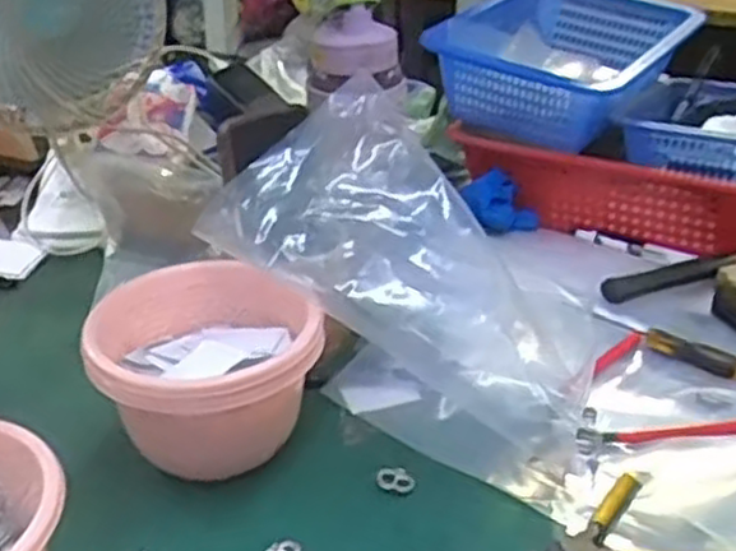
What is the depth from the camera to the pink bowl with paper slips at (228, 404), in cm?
61.0
